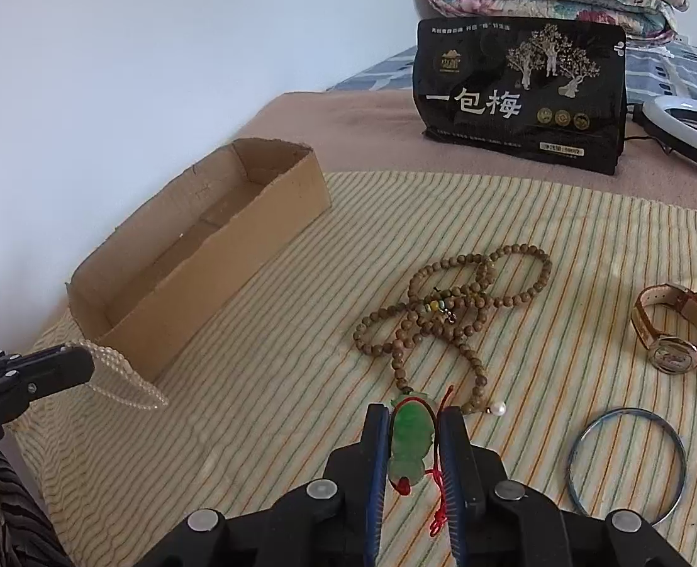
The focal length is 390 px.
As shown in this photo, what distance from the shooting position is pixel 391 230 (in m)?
0.327

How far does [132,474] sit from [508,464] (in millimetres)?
258

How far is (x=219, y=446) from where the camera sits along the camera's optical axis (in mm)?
228

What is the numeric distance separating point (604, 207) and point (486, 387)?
0.200 m

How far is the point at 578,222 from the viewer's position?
26.8cm

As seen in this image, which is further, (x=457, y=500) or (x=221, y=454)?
(x=221, y=454)

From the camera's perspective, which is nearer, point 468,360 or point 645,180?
point 468,360

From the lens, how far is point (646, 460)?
138 mm

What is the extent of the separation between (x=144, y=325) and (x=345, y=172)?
265mm

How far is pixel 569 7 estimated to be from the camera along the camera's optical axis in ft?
2.392

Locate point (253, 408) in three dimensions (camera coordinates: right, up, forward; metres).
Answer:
(-0.064, -0.080, 0.240)

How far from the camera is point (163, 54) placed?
511 millimetres

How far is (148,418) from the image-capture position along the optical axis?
26.5 centimetres

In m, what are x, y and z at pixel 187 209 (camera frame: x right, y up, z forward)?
(-0.194, 0.090, 0.431)

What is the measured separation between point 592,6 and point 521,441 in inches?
44.42

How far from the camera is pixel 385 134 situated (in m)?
0.481

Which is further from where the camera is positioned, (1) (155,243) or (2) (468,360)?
(1) (155,243)
